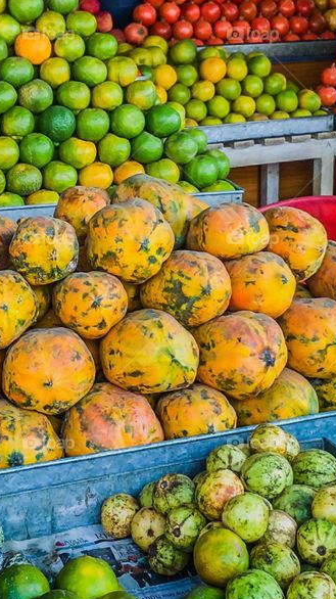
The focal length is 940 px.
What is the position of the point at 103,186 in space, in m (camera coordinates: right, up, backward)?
(-0.21, 0.37, -3.06)

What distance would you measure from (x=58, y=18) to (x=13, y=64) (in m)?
0.33

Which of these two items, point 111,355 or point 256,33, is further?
point 256,33

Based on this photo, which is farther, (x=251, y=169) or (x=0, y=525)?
(x=251, y=169)

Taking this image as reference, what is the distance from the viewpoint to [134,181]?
2.10 m

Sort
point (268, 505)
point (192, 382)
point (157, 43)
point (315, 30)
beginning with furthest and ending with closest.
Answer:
1. point (315, 30)
2. point (157, 43)
3. point (192, 382)
4. point (268, 505)

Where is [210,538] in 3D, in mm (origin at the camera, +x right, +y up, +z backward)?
(66, -371, -1548)

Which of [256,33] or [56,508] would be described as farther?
[256,33]

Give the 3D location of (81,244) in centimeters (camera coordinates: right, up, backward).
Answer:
(-19, 12, -204)

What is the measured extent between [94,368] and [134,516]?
280 mm

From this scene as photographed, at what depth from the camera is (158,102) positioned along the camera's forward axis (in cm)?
335

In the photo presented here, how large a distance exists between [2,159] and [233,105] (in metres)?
1.74

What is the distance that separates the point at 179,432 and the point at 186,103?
2.71 metres

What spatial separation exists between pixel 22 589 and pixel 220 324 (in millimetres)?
652

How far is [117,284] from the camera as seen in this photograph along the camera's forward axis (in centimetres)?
184

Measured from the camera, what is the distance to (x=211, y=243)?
1.98 meters

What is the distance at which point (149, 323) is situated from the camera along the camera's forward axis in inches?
71.4

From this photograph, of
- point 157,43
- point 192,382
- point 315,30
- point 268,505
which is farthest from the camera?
point 315,30

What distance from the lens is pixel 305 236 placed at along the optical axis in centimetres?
207

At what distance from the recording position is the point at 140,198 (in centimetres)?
198

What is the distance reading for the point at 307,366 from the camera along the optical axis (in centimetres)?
199

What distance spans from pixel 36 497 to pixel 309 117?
332cm

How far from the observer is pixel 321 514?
1.61 m
